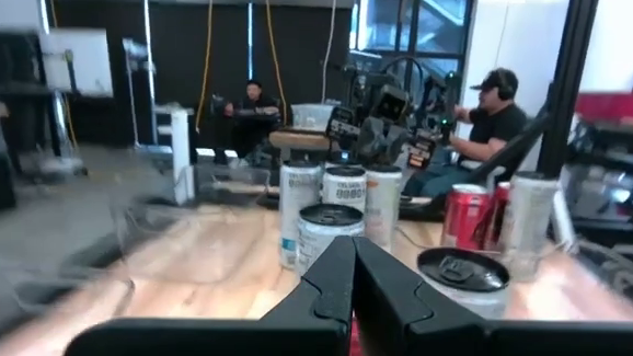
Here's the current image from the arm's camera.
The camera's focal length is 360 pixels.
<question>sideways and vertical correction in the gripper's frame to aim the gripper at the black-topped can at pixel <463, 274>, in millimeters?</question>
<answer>You'd move 75 mm to the right and 63 mm down.</answer>
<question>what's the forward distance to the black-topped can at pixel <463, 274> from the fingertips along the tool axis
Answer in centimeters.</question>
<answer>8.4 cm from the fingertips.</answer>
